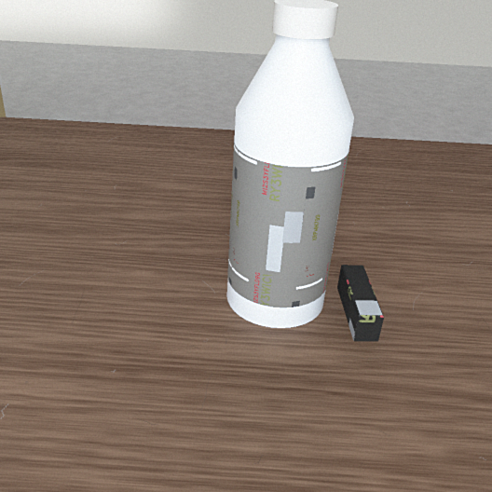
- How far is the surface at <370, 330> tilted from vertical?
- 0°
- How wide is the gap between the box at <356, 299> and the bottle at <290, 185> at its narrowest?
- 1.1 centimetres
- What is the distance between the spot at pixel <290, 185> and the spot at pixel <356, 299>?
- 8.6 centimetres
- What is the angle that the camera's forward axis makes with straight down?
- 59°
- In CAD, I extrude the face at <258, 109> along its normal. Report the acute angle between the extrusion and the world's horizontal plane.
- 27°
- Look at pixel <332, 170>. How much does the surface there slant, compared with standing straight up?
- 0°
